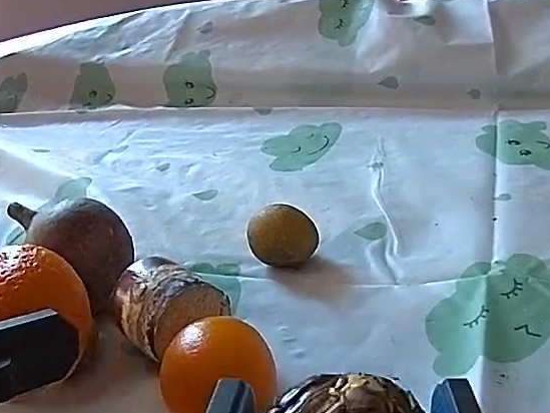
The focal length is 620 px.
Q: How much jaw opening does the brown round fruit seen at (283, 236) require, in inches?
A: 1.2
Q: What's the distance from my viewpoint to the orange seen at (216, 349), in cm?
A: 17.0
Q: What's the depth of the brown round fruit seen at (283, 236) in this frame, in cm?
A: 24.5
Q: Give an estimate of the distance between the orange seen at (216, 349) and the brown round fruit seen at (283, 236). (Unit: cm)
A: 8.3
